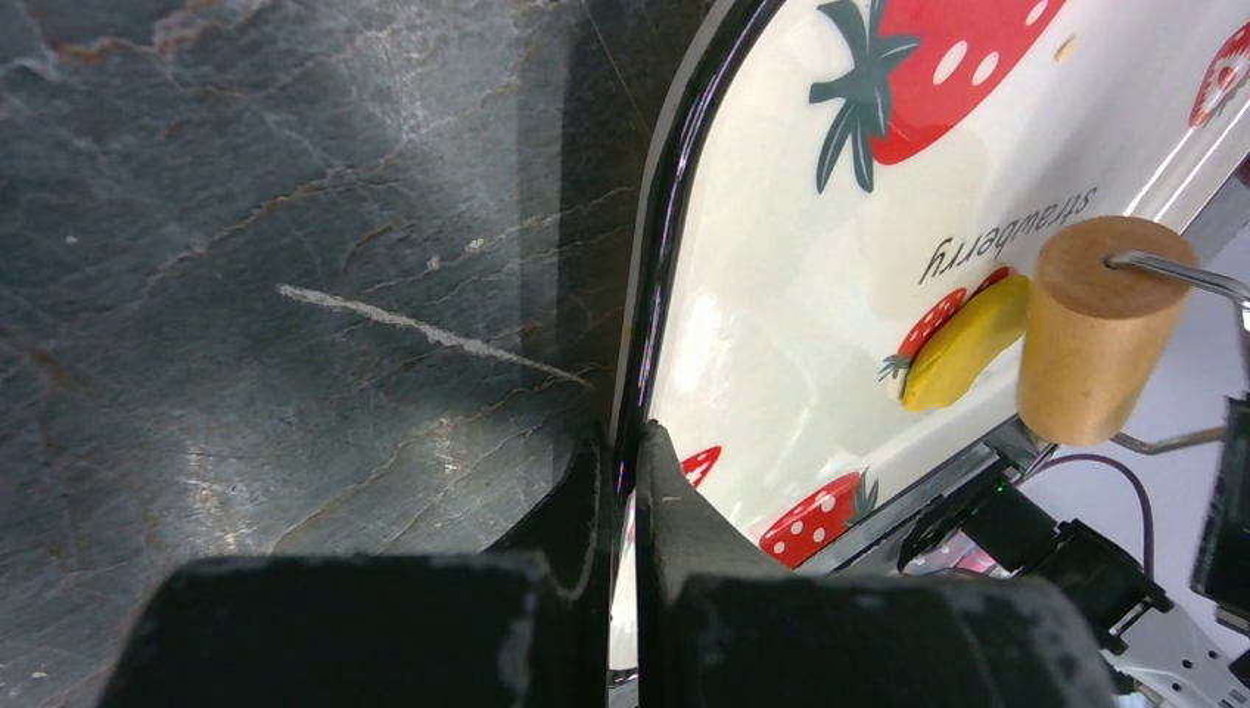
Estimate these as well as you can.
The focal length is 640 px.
- how long is the thing, the wooden roller seen at (1104, 310)
(in centimeters)
- 8.4 centimeters
- How far off is the yellow dough seen at (978, 332) from the wooden roller seen at (1104, 310)? (in centimeters)
- 5.4 centimeters
